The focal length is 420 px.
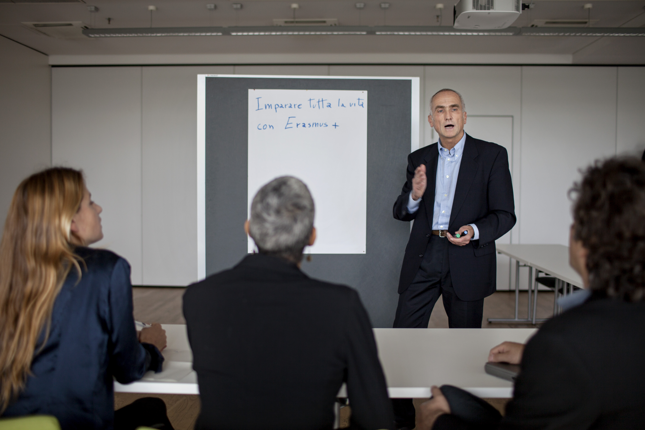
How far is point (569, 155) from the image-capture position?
5746 millimetres

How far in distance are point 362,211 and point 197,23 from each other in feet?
11.8

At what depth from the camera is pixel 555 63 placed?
558 cm

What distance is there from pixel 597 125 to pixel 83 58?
23.5ft

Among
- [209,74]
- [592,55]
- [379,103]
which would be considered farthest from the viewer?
[592,55]

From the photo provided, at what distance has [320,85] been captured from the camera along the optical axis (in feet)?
8.37

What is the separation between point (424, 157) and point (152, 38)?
4.22 meters

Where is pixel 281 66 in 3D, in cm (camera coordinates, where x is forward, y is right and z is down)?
(562, -56, -200)

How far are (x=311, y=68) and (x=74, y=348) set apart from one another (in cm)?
514

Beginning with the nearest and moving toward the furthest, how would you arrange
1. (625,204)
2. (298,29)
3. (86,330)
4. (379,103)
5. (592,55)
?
(625,204) < (86,330) < (379,103) < (298,29) < (592,55)

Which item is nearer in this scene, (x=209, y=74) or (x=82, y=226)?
(x=82, y=226)

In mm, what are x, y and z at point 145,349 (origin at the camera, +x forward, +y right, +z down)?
(1352, -573, 435)

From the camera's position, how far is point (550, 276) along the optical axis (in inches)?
178

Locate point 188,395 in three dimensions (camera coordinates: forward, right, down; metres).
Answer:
(2.83, -0.91, 1.23)

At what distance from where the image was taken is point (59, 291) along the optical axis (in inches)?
43.5

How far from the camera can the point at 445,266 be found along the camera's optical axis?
215 centimetres

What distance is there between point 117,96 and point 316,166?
179 inches

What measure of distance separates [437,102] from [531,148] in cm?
410

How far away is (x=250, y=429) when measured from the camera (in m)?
0.92

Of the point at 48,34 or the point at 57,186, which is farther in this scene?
the point at 48,34

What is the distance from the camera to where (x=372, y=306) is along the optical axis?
103 inches

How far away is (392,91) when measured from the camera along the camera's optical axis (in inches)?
101

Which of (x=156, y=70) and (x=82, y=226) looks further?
(x=156, y=70)
